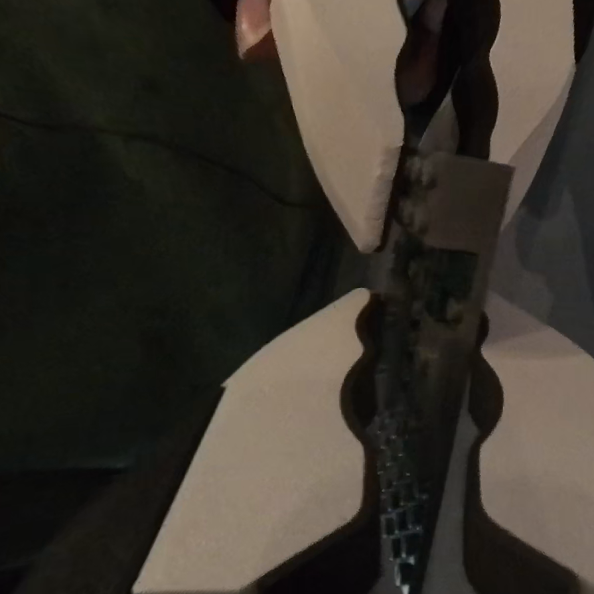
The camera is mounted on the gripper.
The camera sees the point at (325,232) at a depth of 324 millimetres.
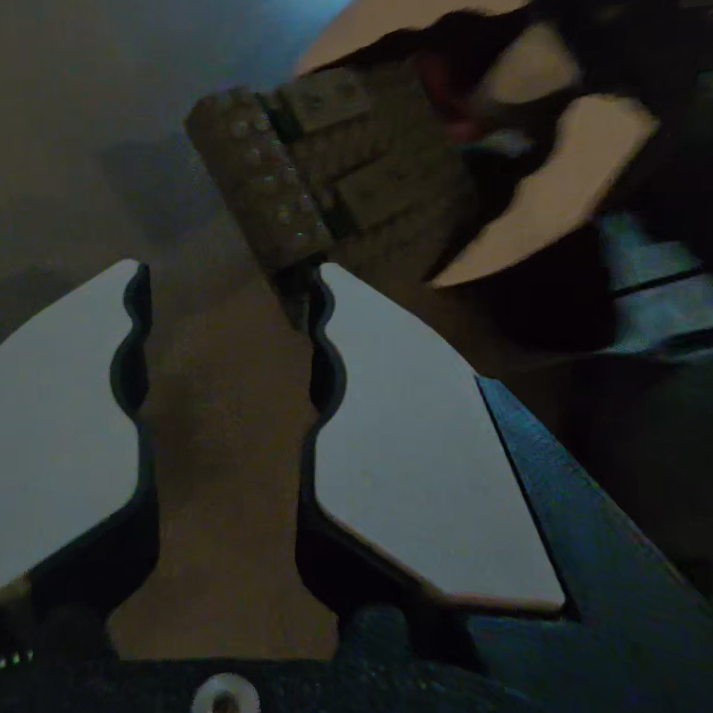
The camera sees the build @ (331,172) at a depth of 169 millimetres.
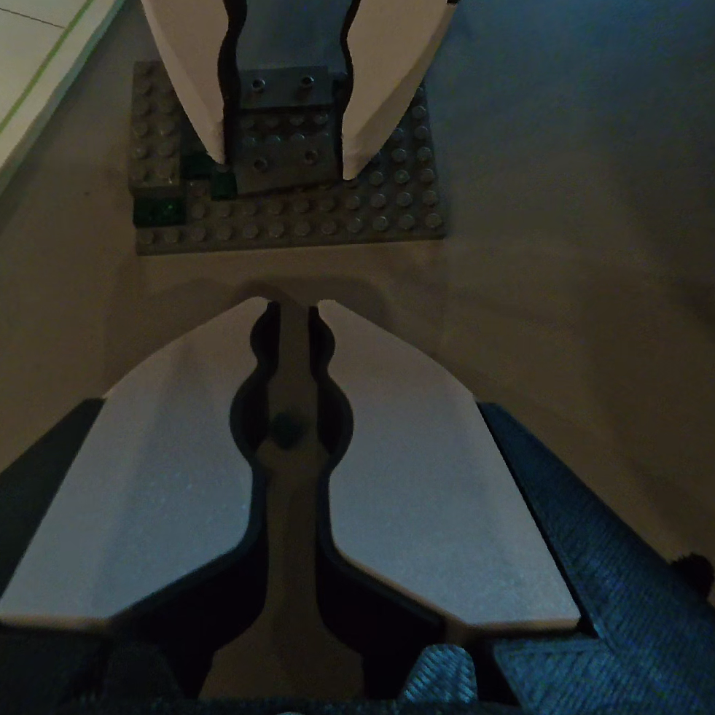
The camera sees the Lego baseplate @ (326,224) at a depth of 181 millimetres.
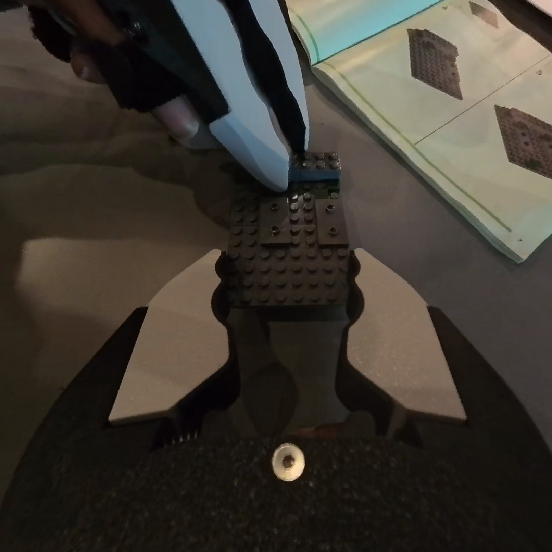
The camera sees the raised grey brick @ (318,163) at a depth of 160 millimetres.
